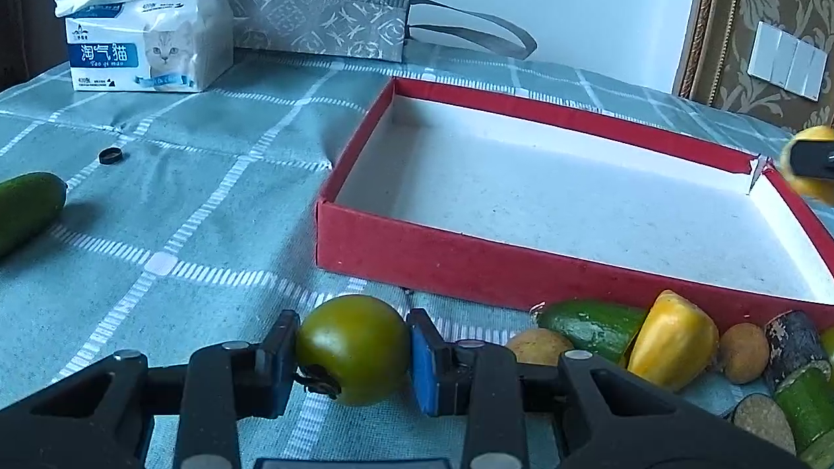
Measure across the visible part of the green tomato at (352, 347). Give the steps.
Real span ~ 3.1 cm
Endpoints: (352, 294), (352, 406)
Apparent span = 406 - 294 = 112 px
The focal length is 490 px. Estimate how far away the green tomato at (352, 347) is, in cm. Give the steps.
Depth = focal length * real span / apparent span = 490 * 3.1 / 112 = 13.6 cm
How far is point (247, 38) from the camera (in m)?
0.462
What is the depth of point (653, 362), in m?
0.142
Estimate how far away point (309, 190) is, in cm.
26.5
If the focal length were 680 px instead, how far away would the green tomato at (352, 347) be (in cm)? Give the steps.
Depth = focal length * real span / apparent span = 680 * 3.1 / 112 = 18.8 cm
